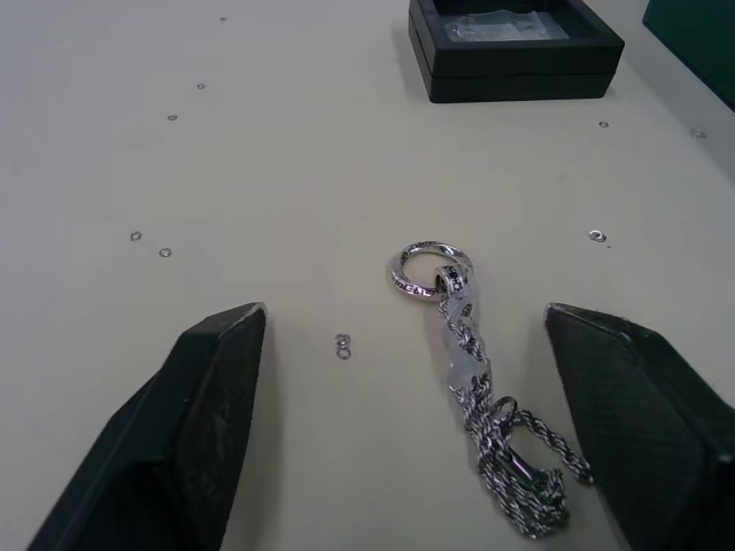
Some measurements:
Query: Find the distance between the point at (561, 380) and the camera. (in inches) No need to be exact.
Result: The depth is 4 inches.
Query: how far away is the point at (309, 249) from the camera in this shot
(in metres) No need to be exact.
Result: 0.12 metres.
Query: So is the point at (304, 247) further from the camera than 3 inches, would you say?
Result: Yes
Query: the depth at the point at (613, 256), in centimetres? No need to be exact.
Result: 12 centimetres.
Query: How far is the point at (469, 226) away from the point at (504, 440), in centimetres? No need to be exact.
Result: I'd say 6 centimetres.
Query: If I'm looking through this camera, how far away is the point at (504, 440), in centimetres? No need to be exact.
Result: Around 9 centimetres.
